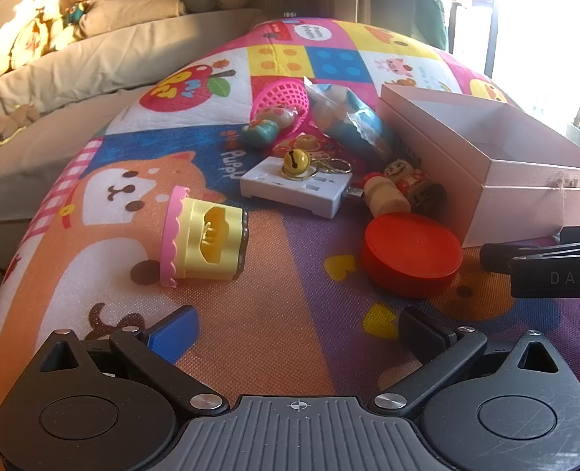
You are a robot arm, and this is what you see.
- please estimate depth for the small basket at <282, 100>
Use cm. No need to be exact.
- roughly 33 cm
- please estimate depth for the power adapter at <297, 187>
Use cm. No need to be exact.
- roughly 22 cm
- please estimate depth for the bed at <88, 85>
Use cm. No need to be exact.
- roughly 99 cm
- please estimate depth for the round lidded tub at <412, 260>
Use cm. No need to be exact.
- roughly 16 cm
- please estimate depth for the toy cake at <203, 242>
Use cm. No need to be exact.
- roughly 15 cm
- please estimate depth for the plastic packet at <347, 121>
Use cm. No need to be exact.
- roughly 23 cm
